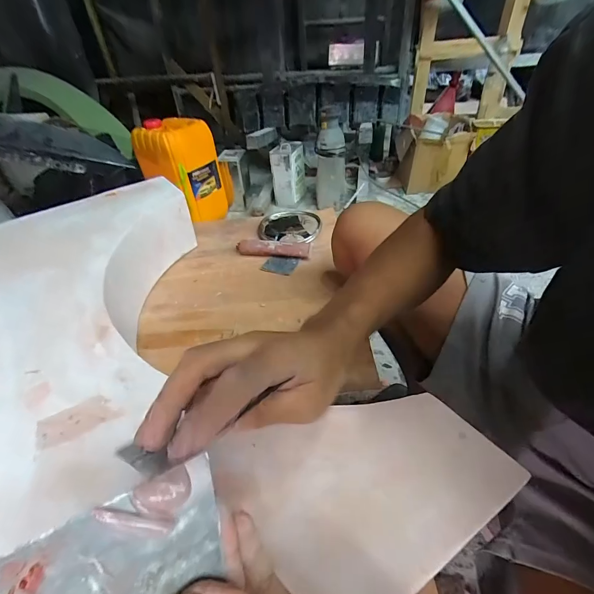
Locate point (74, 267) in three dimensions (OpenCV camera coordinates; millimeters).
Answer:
(-348, -46, 517)

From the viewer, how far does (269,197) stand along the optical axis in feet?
4.973

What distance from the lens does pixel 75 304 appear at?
1.511 ft

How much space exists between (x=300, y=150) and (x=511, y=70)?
108.8 cm

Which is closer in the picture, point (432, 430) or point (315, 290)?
point (432, 430)

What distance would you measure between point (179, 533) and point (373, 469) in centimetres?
19.2

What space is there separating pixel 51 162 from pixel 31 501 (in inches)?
43.04

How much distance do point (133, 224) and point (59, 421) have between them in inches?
15.57

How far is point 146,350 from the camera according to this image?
573mm

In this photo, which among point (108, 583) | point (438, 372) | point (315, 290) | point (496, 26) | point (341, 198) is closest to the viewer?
point (108, 583)

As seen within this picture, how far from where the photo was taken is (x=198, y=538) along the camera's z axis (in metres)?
0.134

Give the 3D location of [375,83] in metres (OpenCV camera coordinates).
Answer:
(0.336, -0.917, 1.459)

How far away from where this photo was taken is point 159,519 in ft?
0.422

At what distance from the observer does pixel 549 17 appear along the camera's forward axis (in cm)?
153.9

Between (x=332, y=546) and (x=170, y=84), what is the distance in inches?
91.14

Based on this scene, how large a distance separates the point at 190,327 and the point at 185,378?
43.1 cm

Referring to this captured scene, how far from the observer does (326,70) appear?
5.653ft

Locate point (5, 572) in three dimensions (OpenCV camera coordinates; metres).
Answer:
(-0.096, 0.091, 0.106)

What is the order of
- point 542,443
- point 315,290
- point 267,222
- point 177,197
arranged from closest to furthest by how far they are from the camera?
point 542,443
point 315,290
point 177,197
point 267,222

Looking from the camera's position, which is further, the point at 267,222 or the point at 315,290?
the point at 267,222

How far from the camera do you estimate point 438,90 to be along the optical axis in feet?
7.808

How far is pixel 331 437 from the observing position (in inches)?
11.79
